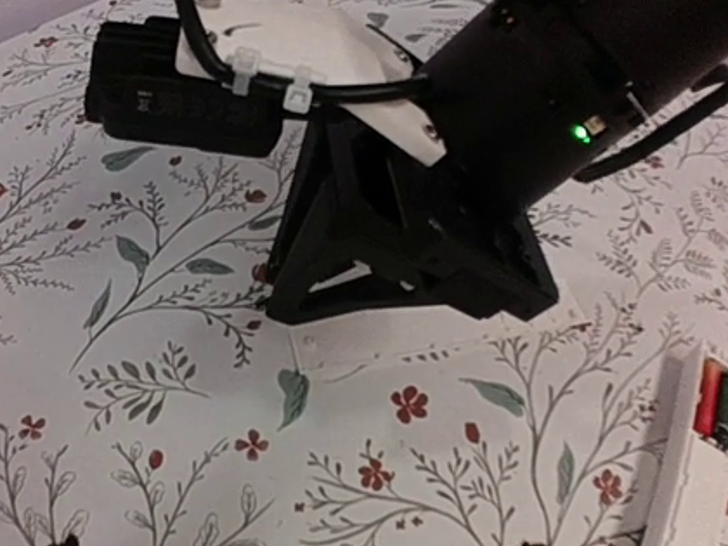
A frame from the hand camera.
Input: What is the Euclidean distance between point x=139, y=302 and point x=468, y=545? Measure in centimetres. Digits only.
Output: 17.8
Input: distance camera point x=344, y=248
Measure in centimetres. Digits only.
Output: 17.9
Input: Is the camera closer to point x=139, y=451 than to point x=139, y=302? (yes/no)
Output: Yes.
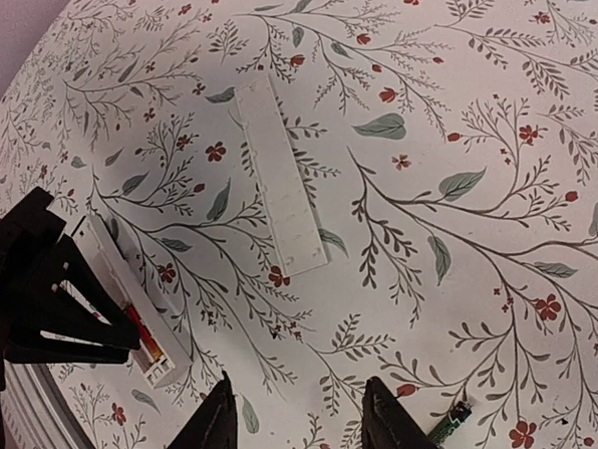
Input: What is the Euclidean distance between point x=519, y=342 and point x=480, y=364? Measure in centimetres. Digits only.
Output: 2.6
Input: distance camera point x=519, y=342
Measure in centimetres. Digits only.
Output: 15.7
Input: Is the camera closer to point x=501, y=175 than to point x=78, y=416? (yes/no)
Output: Yes.
